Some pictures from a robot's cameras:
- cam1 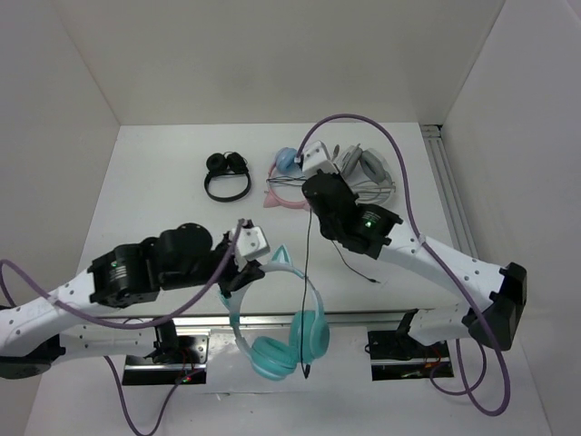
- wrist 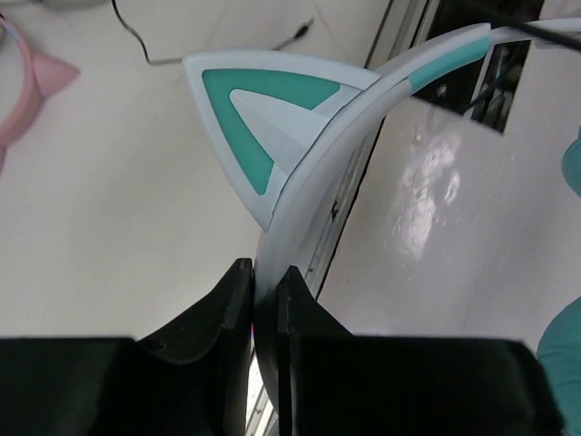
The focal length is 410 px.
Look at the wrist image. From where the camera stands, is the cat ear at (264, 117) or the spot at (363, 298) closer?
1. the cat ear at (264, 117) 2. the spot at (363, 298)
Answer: 1
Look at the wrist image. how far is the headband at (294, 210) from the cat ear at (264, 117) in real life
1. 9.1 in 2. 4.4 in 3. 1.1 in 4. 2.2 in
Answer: 3
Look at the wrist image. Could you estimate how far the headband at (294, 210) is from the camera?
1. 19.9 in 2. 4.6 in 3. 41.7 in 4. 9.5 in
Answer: 2
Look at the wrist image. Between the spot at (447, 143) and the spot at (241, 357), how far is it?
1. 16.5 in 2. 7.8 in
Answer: 1
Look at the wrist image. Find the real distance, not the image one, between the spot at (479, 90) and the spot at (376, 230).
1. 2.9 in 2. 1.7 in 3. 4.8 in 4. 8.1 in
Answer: 4
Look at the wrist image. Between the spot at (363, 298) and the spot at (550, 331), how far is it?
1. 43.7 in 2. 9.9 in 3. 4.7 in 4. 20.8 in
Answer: 2
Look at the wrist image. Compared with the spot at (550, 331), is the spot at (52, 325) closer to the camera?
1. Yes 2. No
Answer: 2
